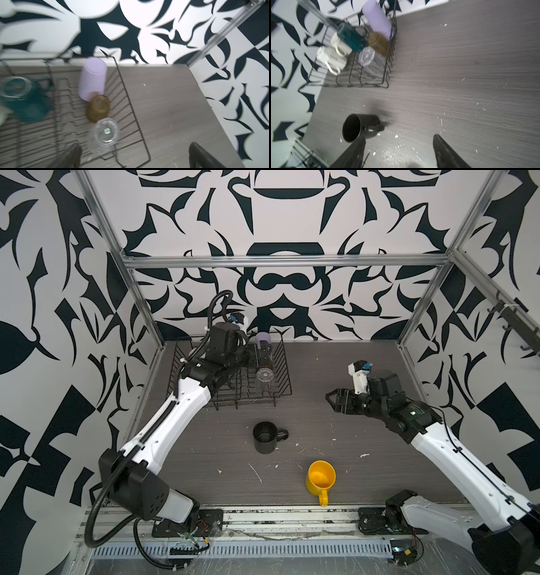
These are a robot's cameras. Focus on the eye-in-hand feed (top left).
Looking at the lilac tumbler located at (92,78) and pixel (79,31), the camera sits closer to the lilac tumbler located at (92,78).
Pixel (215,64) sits 71.1 centimeters from the camera.
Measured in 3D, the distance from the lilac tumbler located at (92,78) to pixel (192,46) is 64.6 centimeters.
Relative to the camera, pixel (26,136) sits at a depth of 29.0 centimeters.
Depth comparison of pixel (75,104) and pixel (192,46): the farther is pixel (192,46).
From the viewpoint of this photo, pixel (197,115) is 59.2 centimeters away.
